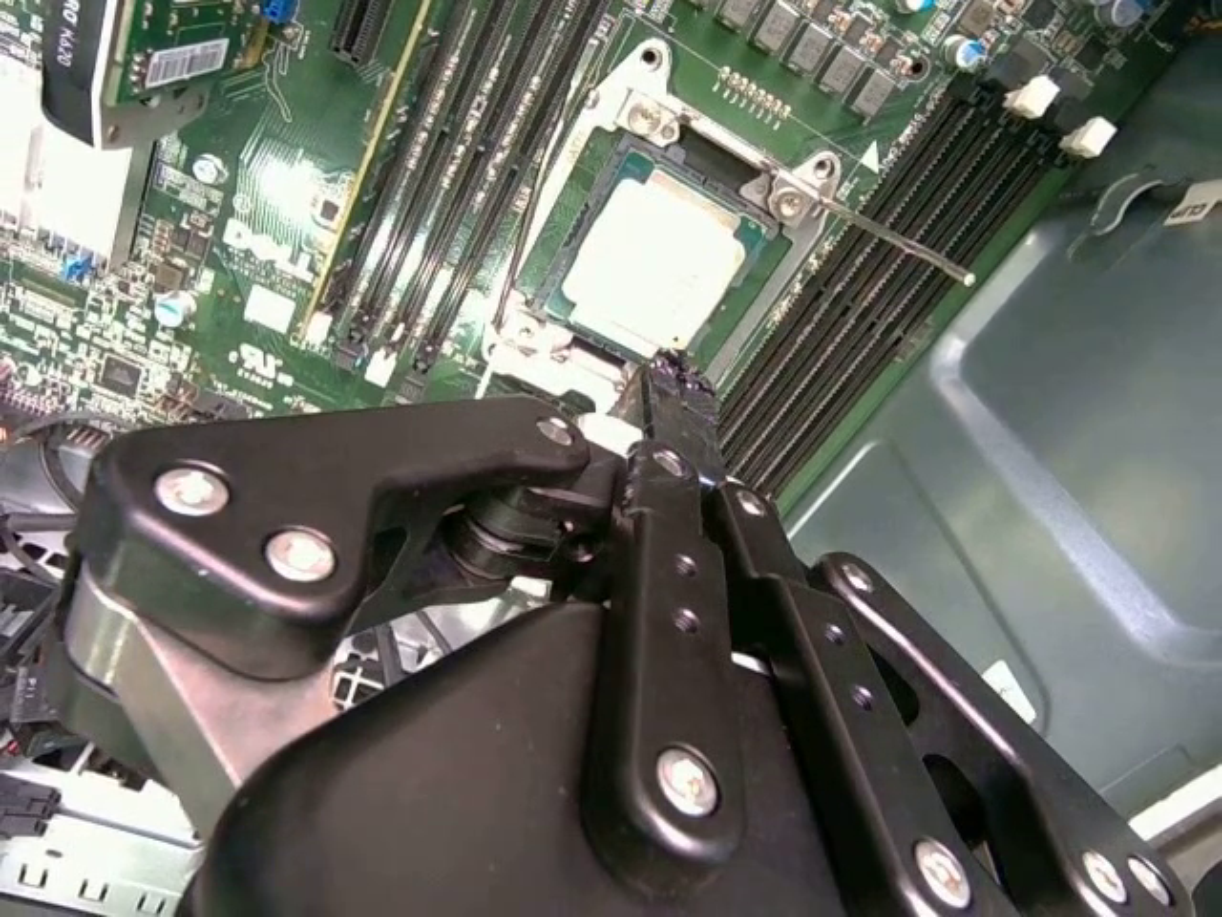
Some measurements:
Quick one: is the cpu near (657,258) under 7.9 cm wide? (Y/N)

Y.

